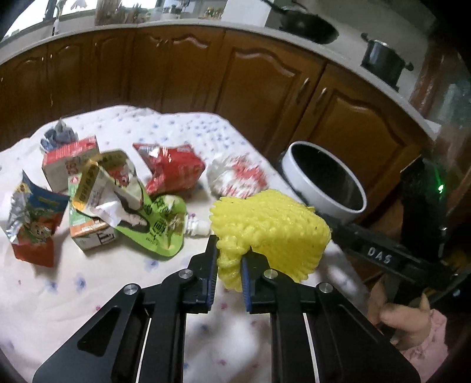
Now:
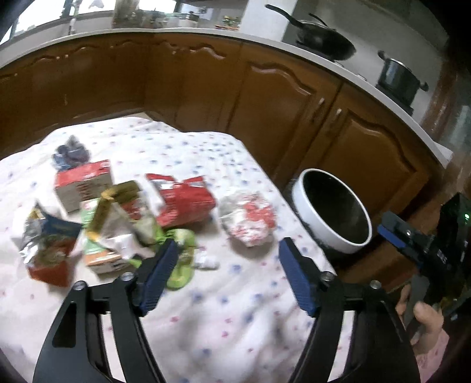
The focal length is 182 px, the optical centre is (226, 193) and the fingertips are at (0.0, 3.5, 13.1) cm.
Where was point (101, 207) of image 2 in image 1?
[86, 173]
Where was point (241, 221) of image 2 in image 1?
[231, 180]
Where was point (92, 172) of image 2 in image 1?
[79, 148]
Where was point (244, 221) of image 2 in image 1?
[234, 181]
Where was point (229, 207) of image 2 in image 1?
[218, 172]
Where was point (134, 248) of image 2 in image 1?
[121, 215]
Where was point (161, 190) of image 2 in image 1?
[148, 157]
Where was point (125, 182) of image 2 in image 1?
[112, 151]
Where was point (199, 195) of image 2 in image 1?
[186, 158]
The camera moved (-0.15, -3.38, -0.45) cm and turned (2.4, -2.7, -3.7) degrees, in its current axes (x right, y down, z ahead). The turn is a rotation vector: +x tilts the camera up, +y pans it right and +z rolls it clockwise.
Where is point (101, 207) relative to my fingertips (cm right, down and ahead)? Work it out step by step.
In image 1: (86, 173)
Lens distortion: too large to triangulate
Estimated depth ~ 14.6 cm
Right of the camera ~ -12.2 cm
Down from the camera ~ 1.3 cm
From the fingertips = (right, down, depth) - fingertips = (-12.2, 1.3, 14.6) - (0.0, 3.5, 13.1) = (-12.2, -2.2, 1.5) cm
Would the fingertips close on that exact spot? no
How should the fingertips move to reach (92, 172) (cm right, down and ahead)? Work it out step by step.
In image 1: (79, 148)
Lens distortion: too large to triangulate
Estimated depth ~ 18.2 cm
Right of the camera ~ -16.8 cm
Down from the camera ~ -2.7 cm
From the fingertips = (right, down, depth) - fingertips = (-16.8, -2.7, 18.2) - (0.0, 3.5, 13.1) = (-16.8, -6.2, 5.1) cm
Would the fingertips close on that exact spot? no
